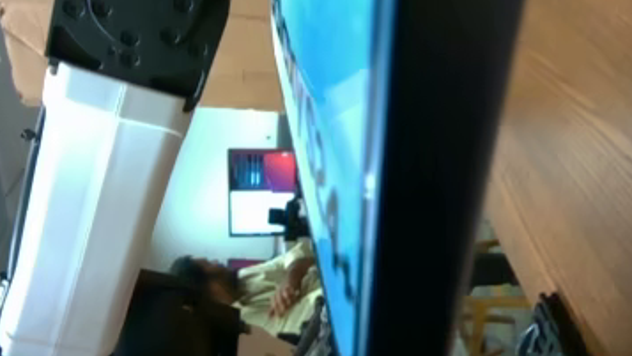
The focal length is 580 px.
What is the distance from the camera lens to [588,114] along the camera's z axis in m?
0.527

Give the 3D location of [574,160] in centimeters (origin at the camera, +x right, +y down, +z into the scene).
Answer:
(26.1, -1.7, 55.5)

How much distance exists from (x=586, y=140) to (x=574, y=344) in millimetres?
198

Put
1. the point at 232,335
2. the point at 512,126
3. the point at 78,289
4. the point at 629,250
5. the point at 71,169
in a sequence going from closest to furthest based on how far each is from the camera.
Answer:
1. the point at 71,169
2. the point at 78,289
3. the point at 232,335
4. the point at 629,250
5. the point at 512,126

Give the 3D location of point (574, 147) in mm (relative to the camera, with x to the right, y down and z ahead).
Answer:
(261, -30, 554)

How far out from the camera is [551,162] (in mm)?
602

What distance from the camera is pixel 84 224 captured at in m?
0.272

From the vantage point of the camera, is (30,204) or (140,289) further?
(140,289)

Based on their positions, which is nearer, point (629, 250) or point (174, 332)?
point (174, 332)

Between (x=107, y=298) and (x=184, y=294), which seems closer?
(x=107, y=298)

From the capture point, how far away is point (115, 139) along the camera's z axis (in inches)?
9.85

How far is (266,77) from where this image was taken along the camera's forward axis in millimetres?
917

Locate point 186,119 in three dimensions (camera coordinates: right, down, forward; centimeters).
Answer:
(-5.4, -2.5, 24.9)

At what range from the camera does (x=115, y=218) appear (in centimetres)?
27.2

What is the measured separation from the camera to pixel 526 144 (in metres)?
0.662

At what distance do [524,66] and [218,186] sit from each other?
333.0 centimetres

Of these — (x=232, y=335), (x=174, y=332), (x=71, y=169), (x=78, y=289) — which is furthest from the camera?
(x=232, y=335)

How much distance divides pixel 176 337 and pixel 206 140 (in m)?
3.512

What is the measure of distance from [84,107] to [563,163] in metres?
0.485

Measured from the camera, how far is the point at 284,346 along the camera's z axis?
419mm

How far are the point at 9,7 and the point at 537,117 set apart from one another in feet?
2.332

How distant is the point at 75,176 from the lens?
0.259m

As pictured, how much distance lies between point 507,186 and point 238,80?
45.0cm
